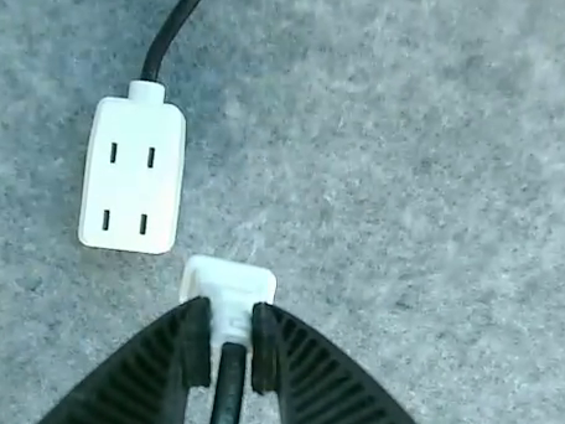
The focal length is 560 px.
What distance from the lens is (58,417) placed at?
0.289 ft

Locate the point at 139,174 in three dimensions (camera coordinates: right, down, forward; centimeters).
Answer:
(-4.8, -1.3, 18.5)

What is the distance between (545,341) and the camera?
0.707 ft

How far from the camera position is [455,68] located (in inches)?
8.37

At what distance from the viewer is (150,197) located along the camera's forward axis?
7.31 inches

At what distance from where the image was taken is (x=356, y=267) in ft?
0.690

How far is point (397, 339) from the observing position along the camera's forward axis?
0.211m

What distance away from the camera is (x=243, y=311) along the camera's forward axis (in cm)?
13.6

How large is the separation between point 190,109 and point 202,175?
2.4cm

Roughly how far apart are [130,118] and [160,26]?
41mm

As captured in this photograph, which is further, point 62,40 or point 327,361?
point 62,40

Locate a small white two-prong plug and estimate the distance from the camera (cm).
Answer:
(229, 294), 14.0 cm

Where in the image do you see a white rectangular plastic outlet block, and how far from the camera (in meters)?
(131, 175), 0.185 meters

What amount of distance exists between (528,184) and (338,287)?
0.082 metres

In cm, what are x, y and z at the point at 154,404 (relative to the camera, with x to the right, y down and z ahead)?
(-2.2, 3.3, 9.6)

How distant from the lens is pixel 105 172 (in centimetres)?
18.4

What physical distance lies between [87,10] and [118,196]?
0.233ft

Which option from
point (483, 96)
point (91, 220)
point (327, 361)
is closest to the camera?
point (327, 361)

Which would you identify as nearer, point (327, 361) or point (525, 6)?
point (327, 361)
